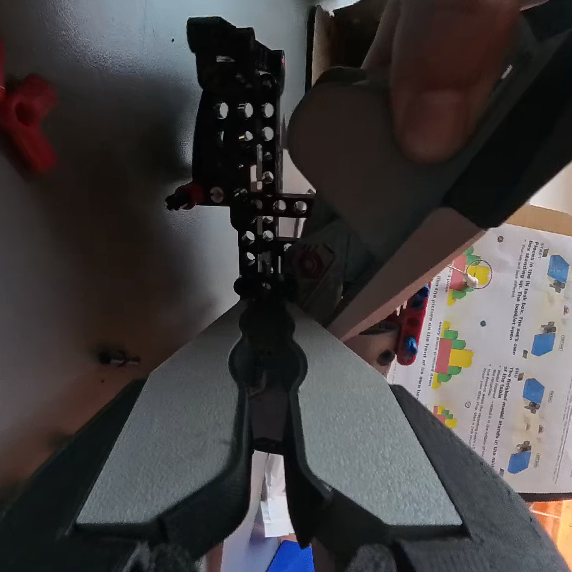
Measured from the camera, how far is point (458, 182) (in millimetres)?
102

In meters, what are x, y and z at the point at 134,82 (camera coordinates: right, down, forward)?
(-0.049, -0.064, 0.137)

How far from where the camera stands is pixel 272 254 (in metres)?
0.143

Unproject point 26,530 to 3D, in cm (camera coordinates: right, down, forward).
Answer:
(-4.2, 3.9, 5.6)

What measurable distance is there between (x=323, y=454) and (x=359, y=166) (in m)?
0.077

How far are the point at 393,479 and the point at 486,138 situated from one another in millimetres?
82

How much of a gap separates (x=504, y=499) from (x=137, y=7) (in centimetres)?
16.6

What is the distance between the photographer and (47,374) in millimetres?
108

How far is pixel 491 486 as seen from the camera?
0.222ft

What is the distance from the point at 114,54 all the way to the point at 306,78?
7.82 inches

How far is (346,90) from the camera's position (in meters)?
0.109

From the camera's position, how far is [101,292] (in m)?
0.126

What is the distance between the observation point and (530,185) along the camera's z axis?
3.82 inches

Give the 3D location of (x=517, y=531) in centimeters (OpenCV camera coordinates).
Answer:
(3.7, 4.0, 6.0)

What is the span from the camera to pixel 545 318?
43.0 centimetres

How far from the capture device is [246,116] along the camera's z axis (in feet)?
0.432
